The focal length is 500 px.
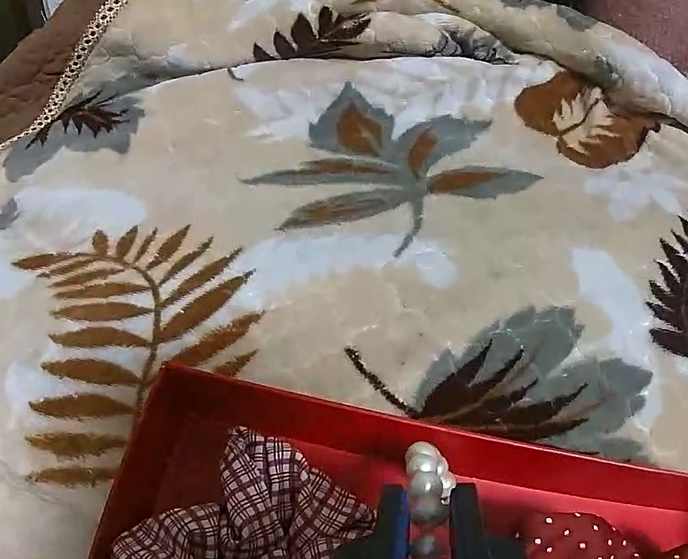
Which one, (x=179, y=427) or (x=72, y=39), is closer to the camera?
(x=179, y=427)

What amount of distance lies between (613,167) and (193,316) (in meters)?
0.294

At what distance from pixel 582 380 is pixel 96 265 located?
252mm

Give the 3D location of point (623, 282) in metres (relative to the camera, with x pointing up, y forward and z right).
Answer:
(0.003, 0.239, 0.151)

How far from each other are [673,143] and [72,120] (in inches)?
18.79

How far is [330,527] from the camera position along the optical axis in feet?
0.432

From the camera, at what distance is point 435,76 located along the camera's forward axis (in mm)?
338

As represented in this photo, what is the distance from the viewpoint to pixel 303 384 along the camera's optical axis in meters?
0.197

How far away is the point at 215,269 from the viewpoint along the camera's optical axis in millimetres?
241

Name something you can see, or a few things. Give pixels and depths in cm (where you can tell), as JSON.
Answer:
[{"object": "plaid scrunchie", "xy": [241, 541], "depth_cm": 12.7}, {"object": "dotted red scrunchie", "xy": [603, 557], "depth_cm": 12.0}, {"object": "white pearl strand", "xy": [430, 477]}, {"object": "leaf-print blanket", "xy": [354, 219], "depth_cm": 26.8}]

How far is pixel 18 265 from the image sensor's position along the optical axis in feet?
0.819

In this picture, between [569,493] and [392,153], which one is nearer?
[569,493]

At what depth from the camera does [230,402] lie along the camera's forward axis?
17.0 centimetres

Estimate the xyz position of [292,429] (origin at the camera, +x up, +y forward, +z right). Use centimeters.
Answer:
(-5.3, 17.3, -2.0)

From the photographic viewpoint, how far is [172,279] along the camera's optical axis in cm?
23.7

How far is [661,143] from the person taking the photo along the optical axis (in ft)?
1.101

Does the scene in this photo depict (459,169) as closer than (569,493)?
No

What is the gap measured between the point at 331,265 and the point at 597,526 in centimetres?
16.7
